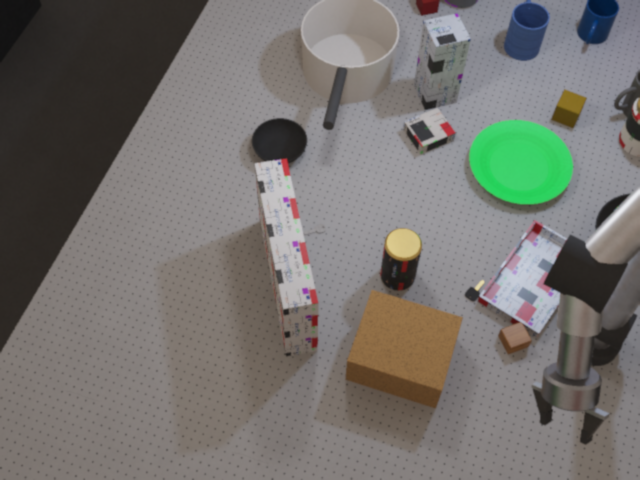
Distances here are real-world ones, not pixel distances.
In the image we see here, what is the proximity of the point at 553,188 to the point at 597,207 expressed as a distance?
0.305ft

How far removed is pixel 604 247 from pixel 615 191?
2.588 feet

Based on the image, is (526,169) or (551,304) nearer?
(551,304)

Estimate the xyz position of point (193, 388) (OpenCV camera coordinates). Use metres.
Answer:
(-0.219, 0.257, 1.547)

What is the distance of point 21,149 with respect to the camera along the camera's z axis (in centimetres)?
259.8

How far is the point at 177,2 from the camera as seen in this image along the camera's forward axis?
2.90 m

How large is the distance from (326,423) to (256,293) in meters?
0.28

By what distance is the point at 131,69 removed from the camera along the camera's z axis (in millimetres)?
2756

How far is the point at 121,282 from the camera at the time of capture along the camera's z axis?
5.414 feet

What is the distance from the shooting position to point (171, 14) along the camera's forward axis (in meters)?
2.87

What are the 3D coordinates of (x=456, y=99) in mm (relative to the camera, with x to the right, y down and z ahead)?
(284, -293, 1861)

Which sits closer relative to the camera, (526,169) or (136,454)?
(136,454)

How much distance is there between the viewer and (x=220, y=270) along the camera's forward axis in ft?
5.46

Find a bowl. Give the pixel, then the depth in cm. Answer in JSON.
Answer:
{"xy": [279, 140], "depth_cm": 181.4}

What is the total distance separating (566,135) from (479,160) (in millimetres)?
202

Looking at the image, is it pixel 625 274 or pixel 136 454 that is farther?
pixel 136 454

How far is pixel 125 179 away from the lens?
5.796 ft

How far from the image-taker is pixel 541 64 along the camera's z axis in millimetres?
1928

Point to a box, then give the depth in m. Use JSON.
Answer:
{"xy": [429, 131], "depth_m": 1.797}
